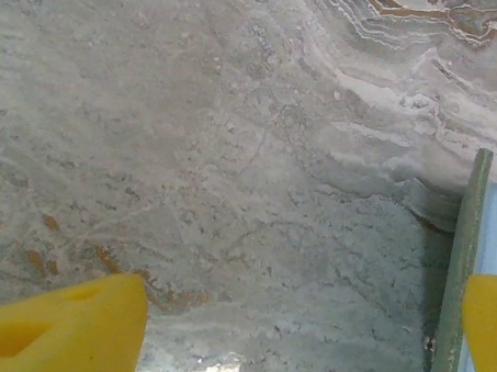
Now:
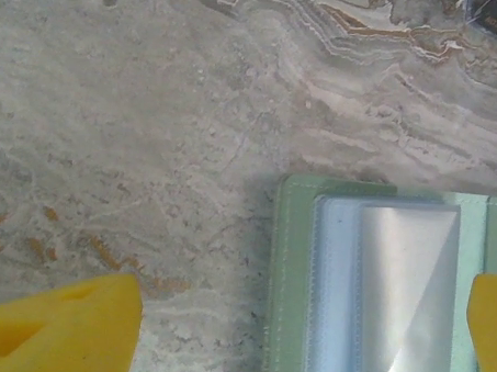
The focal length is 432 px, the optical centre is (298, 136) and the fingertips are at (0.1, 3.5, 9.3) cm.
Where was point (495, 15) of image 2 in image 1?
out of view
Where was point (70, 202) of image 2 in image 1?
[73, 209]
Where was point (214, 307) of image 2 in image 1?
[234, 322]
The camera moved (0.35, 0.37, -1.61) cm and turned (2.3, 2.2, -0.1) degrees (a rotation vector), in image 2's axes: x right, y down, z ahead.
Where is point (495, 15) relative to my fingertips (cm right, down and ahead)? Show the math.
In image 1: out of view, so can't triangulate
Estimated depth ≈ 19.6 cm
Right of the camera = (x − centre x) × depth / focal length = (495 − 298) × 19.6 / 432 = 8.9 cm
Down from the camera = (y − centre y) × depth / focal length = (15 − 136) × 19.6 / 432 = -5.5 cm
From the fingertips = (right, down, depth) − fingertips = (8.9, -5.5, 19.6) − (0.1, 3.5, 9.3) = (8.8, -9.0, 10.3) cm
Between the fingers? no
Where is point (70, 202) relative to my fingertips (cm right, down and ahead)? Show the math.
In image 1: (73, 209)
Lens distortion: small
Corrected for the turn = (73, 209) rotated by (-2.3, -2.2, 0.1) degrees = (49, 228)
Shift in y = 228 − 202 = 26 px
Pixels from centre = 228 − 136 = 92 px
Depth = (focal length × move down − pixels from centre × move ahead) / shift = (432 × 0.37 − 92 × (-1.61)) / 26 = (159.84 − (-148.12)) / 26 = 307.96 / 26 = 11.8 cm
Right of the camera = (x − centre x) × depth / focal length = (70 − 298) × 11.8 / 432 = -6.2 cm
Down from the camera = (y − centre y) × depth / focal length = (202 − 136) × 11.8 / 432 = 1.8 cm
From the fingertips = (right, down, depth) − fingertips = (-6.2, 1.8, 11.8) − (0.1, 3.5, 9.3) = (-6.3, -1.7, 2.5) cm
Between the fingers? no
